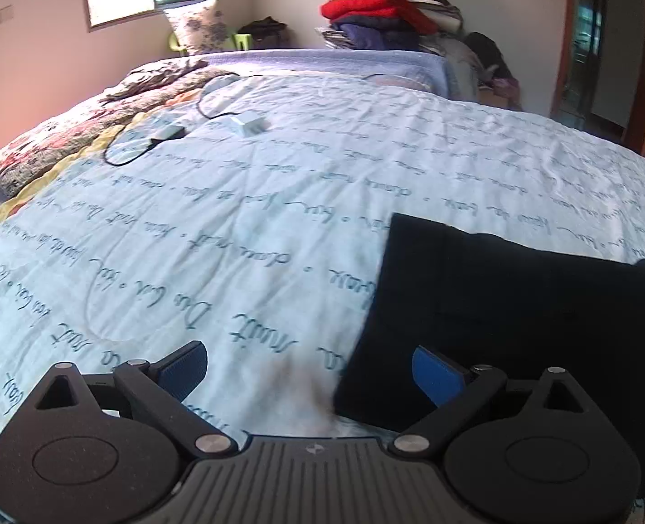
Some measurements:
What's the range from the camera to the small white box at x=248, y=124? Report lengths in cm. Around 46.9 cm
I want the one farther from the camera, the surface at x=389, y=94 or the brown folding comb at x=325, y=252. No brown folding comb in this image
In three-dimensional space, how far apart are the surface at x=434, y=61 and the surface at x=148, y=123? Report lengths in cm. Around 96.2 cm
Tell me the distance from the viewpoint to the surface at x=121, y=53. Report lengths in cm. Around 152.6 cm
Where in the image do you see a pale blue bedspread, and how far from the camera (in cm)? x=250, y=216, 29.9 cm
